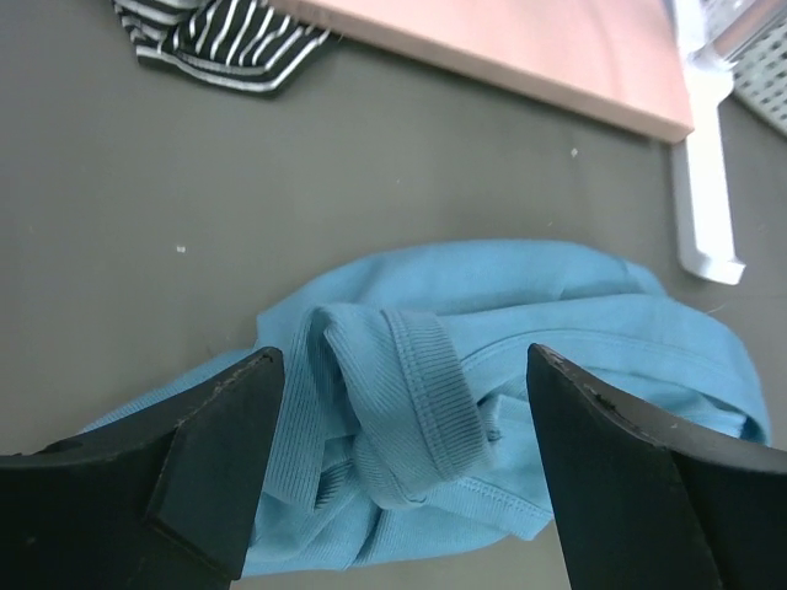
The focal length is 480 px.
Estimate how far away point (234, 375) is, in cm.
11.5
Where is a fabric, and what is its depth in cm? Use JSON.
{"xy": [406, 451], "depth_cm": 15.6}
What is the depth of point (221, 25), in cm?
26.9
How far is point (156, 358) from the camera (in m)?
0.228
